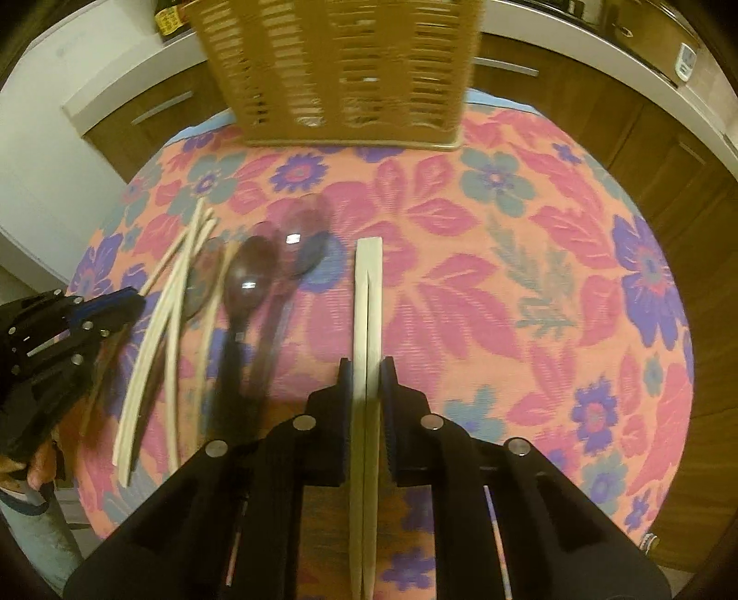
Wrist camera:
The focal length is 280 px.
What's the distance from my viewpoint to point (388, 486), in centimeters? Approximately 11.2cm.
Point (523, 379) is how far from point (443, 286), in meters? 0.066m
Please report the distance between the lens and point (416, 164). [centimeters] Estimated at 18.0cm.
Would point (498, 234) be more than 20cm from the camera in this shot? no
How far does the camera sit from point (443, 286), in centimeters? Maybe 14.7cm.
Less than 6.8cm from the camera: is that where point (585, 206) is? no
